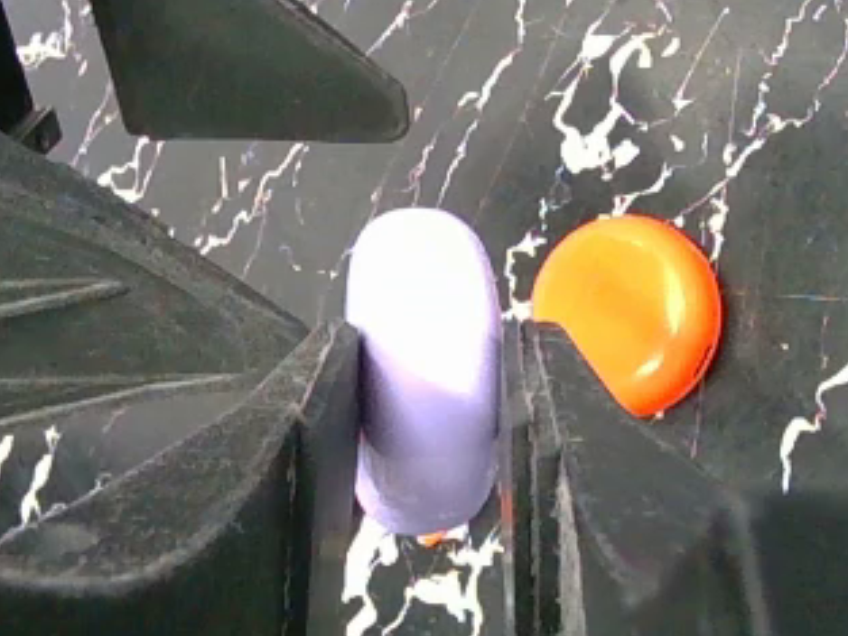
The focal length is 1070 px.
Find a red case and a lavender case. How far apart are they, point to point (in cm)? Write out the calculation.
Red case: at (629, 312), depth: about 24.9 cm
Lavender case: at (424, 331), depth: about 14.3 cm
Difference in the image plane: about 4.2 cm
Depth difference = 24.9 - 14.3 = 10.6 cm
Straight-line distance = sqrt(difference in the image plane^2 + depth difference^2) = sqrt(4.2^2 + 10.6^2) = 11.4 cm
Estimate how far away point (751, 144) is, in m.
0.263
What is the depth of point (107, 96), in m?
0.452
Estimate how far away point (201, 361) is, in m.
0.185
